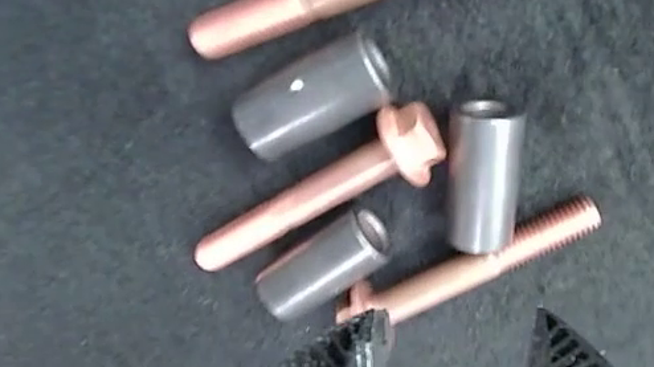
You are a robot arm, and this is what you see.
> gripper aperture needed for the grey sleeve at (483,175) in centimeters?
1.9 cm
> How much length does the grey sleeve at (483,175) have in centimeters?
4.0 cm
